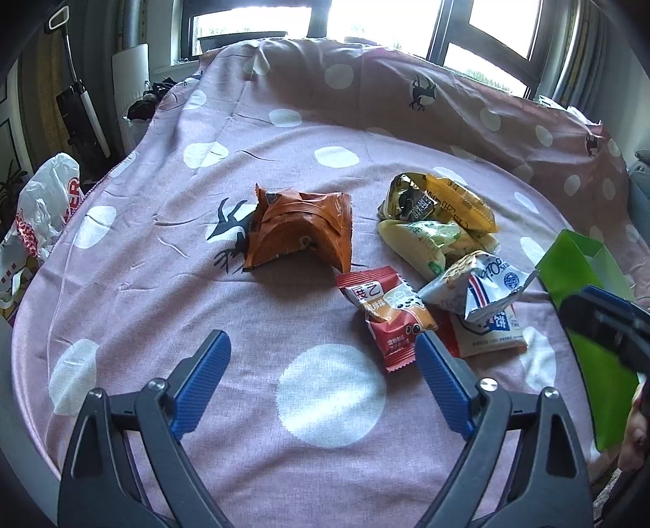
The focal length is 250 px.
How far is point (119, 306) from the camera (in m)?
0.143
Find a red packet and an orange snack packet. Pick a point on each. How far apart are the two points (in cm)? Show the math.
Red packet: at (396, 314), depth ≈ 16.6 cm
Orange snack packet: at (289, 220), depth ≈ 18.1 cm
Difference across the image ≈ 10.1 cm
Depth difference = 18.1 - 16.6 = 1.5 cm
Straight-line distance = sqrt(difference across the image^2 + depth difference^2) = sqrt(10.1^2 + 1.5^2) = 10.2 cm
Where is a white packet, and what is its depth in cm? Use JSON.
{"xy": [477, 286], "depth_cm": 14.2}
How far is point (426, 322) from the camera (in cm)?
16.0
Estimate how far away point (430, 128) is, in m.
0.478
